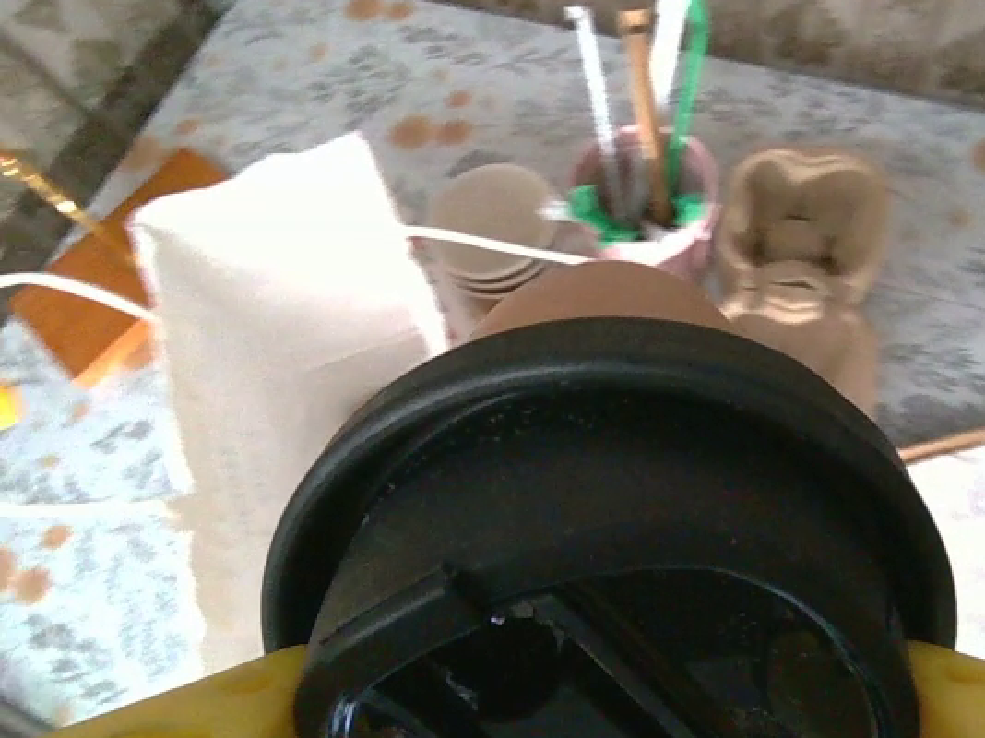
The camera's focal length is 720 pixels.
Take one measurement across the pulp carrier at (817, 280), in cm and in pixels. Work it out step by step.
Actual size ≈ 9.5 cm
Endpoints: (720, 274), (871, 284)
Size in the image = √((871 - 720)² + (284 - 274)²) = 151 px
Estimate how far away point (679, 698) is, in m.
0.072
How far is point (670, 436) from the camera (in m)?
0.075
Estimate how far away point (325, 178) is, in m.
0.317
